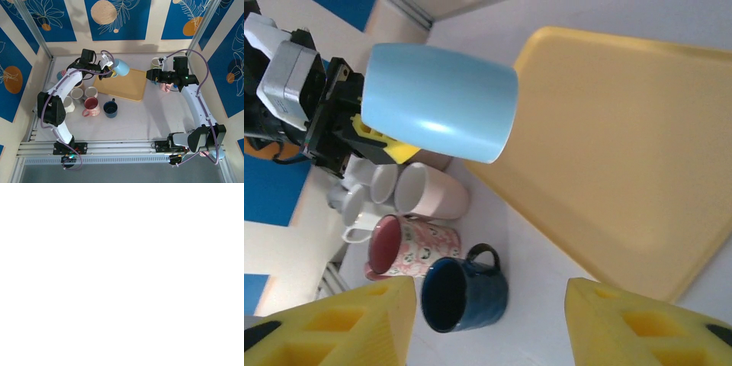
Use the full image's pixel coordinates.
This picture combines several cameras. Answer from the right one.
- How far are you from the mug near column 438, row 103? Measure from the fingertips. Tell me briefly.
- Looks like 145 millimeters.
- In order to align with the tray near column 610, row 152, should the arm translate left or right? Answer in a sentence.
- Pretty sure it's right.
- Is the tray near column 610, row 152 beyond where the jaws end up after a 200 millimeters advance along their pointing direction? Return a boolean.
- True
